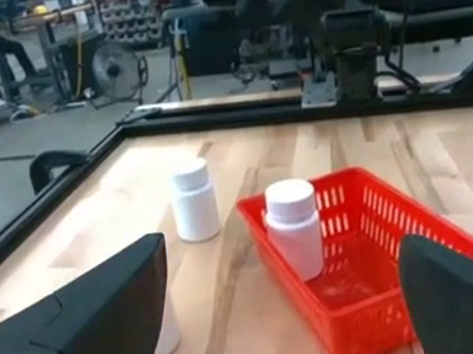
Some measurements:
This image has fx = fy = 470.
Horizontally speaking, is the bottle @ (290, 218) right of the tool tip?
yes
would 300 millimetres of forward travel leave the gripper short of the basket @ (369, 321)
no
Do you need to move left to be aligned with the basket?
no
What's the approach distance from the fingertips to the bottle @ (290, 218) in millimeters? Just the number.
210
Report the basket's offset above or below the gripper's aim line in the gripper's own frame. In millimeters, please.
109 down
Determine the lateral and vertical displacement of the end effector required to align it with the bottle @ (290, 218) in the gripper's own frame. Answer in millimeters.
24 right, then 91 down
